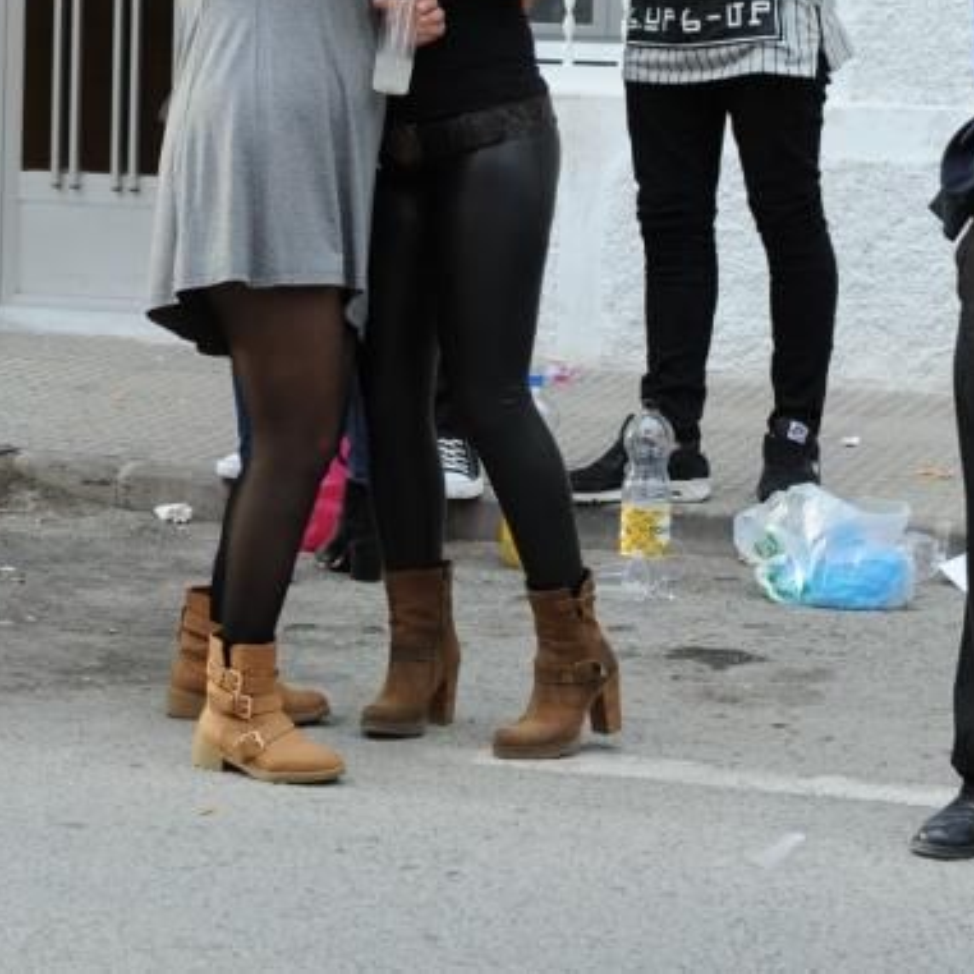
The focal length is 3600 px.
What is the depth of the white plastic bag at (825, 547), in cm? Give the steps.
Edge pixels: (734, 547), (916, 547)
Actual span ≈ 37.9 cm
Span in pixels = 916 − 734 = 182 px
Depth = focal length × actual span / span in pixels = 3600 × 37.9 / 182 = 749.7 cm
